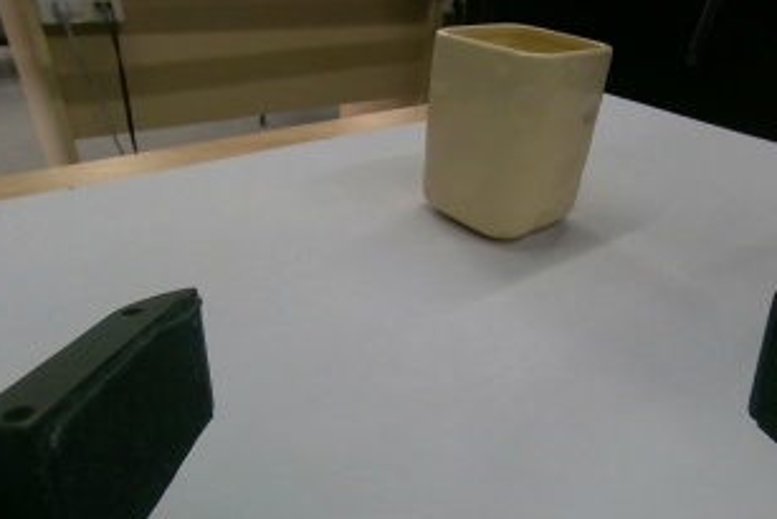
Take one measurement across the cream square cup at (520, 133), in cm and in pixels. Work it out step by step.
Physical span ~ 10.1 cm
Endpoints: (429, 112), (589, 149)
Span in the image = sqrt((589 - 429)**2 + (149 - 112)**2) = 164 px
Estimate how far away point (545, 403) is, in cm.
23.2
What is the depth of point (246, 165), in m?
0.417
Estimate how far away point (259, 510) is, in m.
0.184
